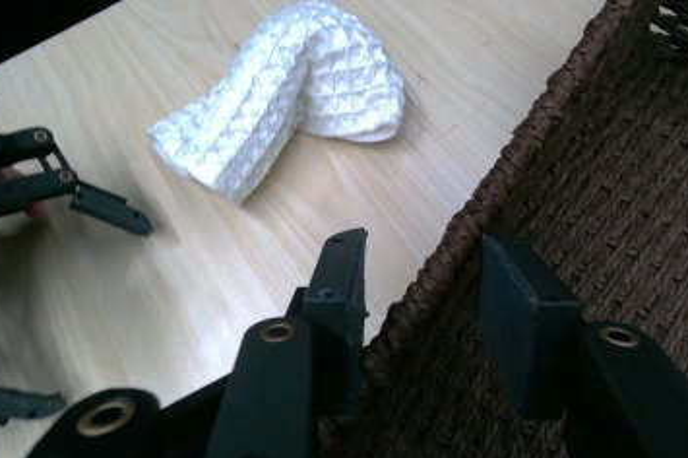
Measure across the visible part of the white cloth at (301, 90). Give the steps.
Actual size ≈ 13.7 cm
Edges: (164, 159), (383, 50)
Size in pixels = √((383 − 164)² + (159 − 50)²) = 245 px
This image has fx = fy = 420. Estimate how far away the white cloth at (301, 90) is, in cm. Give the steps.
Distance = focal length × actual size / size in pixels = 420 × 13.7 / 245 = 23.5 cm
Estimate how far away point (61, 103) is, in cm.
29.8
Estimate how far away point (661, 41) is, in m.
0.254
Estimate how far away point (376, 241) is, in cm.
23.1
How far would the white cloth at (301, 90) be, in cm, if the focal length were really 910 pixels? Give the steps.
Distance = focal length × actual size / size in pixels = 910 × 13.7 / 245 = 50.9 cm
